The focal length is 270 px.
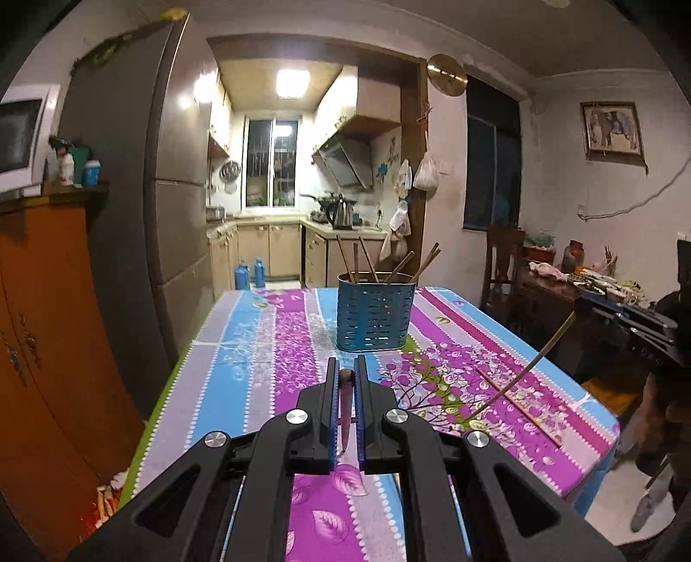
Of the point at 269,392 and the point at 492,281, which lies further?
the point at 492,281

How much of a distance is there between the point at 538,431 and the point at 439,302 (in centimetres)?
53.6

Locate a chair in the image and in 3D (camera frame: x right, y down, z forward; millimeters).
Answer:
[501, 264], at (1306, -250, 1928)

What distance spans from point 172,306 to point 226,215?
2.74 metres

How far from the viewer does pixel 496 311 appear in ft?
6.20

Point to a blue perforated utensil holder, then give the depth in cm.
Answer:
[374, 317], 49.6 cm

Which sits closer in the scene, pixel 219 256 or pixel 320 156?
pixel 219 256

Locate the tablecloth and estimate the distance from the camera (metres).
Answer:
[268, 346], 0.517 metres

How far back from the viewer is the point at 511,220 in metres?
2.06

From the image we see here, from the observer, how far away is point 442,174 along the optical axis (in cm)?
158.1

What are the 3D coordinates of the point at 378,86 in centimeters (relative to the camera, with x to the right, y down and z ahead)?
(24.8, -153.9, 151.3)

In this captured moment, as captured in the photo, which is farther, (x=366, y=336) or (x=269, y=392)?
(x=366, y=336)

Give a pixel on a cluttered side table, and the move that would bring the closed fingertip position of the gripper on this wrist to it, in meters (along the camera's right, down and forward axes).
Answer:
(562, 287), offset (1.088, -0.070, 0.870)

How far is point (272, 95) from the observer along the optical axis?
7.896ft

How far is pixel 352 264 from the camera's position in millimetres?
1925

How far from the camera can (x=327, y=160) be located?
274.1 cm

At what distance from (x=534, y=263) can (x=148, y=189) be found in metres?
1.90

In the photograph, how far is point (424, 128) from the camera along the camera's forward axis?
1.44 meters

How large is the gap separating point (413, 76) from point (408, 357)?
74.74 inches

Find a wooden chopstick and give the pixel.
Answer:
(344, 411)

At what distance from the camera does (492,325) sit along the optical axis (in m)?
0.65

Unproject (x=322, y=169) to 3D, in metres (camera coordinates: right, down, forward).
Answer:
(-0.301, -1.689, 3.321)
